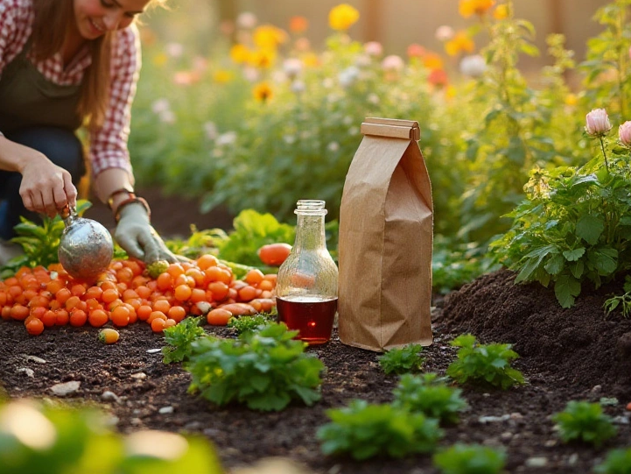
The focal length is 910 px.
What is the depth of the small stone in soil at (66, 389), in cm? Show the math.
Endpoints: (49, 391), (80, 385)
Physical span ≈ 8.3 cm
Span in pixels = √((80 − 49)² + (391 − 385)²) = 32 px
Depth = focal length × physical span ÷ span in pixels = 910 × 8.3 ÷ 32 = 236.0 cm
